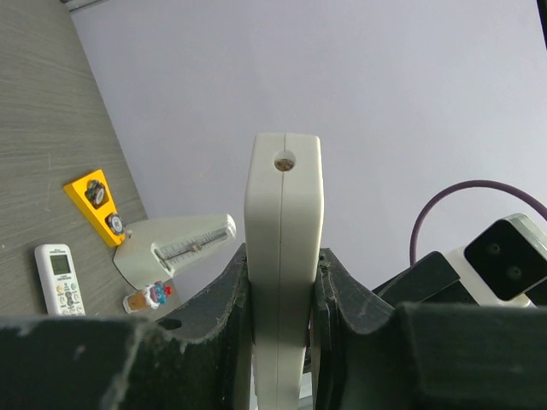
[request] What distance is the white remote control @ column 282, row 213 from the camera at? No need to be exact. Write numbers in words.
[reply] nine centimetres
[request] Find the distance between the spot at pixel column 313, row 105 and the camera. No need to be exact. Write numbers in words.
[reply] eighty centimetres
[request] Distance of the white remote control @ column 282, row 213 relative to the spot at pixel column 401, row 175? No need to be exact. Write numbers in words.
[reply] seventy-seven centimetres
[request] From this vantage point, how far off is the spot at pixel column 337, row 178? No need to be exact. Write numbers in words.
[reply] eighty-two centimetres
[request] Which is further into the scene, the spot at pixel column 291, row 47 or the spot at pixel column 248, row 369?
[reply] the spot at pixel column 291, row 47
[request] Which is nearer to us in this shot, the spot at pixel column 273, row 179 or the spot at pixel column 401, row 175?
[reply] the spot at pixel column 273, row 179
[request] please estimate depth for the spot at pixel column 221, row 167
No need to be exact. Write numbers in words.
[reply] eighty-three centimetres
